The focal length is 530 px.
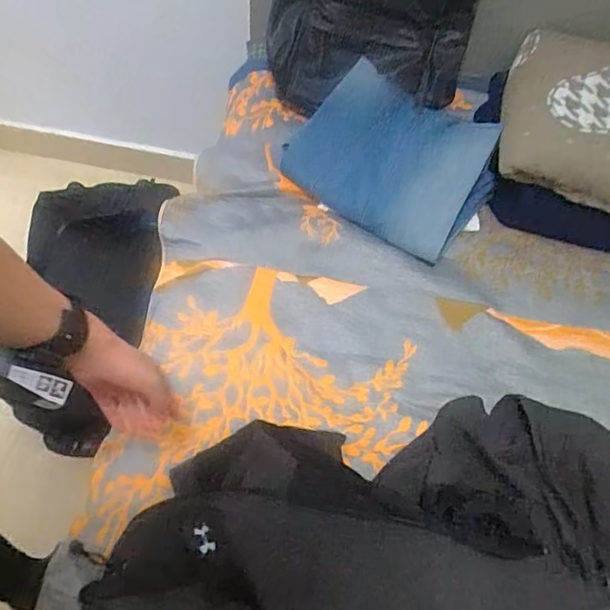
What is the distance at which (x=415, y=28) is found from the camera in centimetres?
93.5

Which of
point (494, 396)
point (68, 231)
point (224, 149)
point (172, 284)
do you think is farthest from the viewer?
point (68, 231)

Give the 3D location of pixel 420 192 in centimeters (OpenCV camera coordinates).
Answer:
(19.7, -19.1, 90.3)

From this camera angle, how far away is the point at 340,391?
782 mm

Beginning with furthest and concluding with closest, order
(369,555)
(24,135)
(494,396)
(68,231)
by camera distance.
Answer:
(24,135), (68,231), (494,396), (369,555)

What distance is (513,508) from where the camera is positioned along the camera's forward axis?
0.663m

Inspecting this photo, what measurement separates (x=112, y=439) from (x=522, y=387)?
0.603 metres

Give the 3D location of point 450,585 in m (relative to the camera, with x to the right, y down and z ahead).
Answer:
(0.161, 0.311, 0.599)

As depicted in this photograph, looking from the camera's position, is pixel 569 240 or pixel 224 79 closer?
pixel 569 240

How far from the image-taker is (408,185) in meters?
0.911

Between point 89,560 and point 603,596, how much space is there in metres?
0.607

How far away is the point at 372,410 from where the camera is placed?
767 millimetres

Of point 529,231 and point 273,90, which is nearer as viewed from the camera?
point 529,231

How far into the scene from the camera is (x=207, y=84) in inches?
56.74

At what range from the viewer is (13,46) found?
4.591ft

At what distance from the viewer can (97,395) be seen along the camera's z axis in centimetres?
59.9

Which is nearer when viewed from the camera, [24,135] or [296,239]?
[296,239]

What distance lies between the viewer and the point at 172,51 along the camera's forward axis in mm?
1389

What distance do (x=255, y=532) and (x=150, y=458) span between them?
0.597 ft

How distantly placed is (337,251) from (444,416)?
0.322 m

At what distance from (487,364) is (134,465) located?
1.746 ft

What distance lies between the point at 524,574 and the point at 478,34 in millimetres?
864

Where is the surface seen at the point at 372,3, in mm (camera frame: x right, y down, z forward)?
(116, -516, 900)
